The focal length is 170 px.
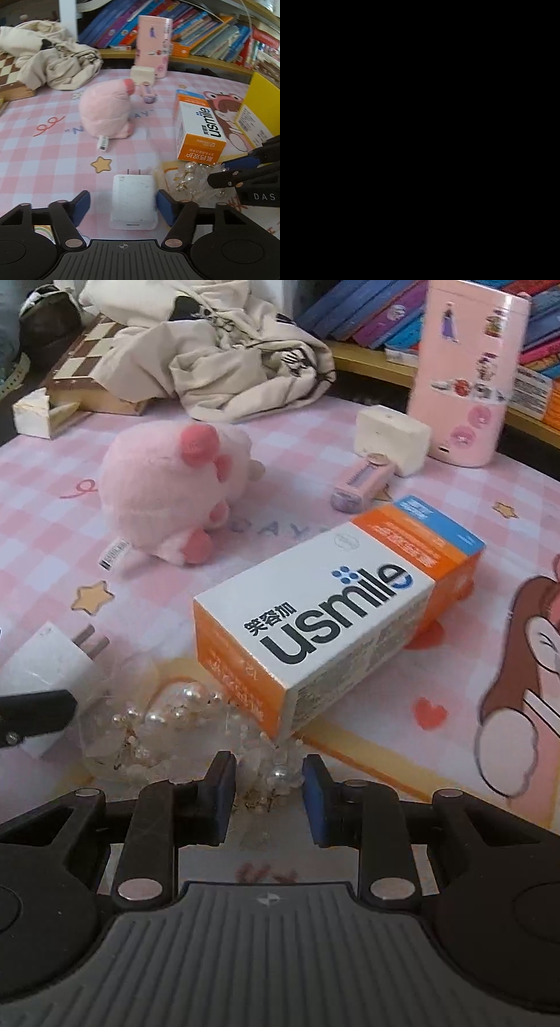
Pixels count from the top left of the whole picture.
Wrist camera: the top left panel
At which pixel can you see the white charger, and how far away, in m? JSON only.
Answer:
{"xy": [133, 201], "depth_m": 0.132}

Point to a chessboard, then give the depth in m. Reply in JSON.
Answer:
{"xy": [4, 75], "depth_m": 0.285}

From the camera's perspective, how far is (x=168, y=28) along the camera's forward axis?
0.343 meters

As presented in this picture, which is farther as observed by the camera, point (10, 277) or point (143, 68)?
point (143, 68)

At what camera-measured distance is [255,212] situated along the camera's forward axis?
0.577 ft

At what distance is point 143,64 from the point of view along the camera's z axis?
0.403m

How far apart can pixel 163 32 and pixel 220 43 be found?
0.326 meters

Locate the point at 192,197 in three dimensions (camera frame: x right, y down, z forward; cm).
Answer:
(6.2, 6.5, 18.3)

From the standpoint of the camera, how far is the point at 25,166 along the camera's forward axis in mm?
194

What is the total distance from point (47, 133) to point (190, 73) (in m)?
0.446

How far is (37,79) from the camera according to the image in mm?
304

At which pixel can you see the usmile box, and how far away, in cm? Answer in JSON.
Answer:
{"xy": [199, 129], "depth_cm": 19.1}

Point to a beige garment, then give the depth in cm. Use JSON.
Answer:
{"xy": [53, 56], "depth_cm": 31.9}

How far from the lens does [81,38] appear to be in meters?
0.452

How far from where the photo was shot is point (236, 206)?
0.182 m

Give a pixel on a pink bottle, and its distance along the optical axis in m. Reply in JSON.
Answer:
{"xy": [153, 46], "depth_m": 0.366}

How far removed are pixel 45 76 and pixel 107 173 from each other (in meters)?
0.288

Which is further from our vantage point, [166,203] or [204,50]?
[204,50]

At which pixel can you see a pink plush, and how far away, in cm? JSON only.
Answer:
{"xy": [107, 111], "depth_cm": 20.1}

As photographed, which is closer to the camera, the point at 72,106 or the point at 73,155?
the point at 73,155

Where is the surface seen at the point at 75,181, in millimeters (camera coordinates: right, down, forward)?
(-78, 49, 190)

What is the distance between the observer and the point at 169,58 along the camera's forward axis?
0.482 meters

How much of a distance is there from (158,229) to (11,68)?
17.18 inches
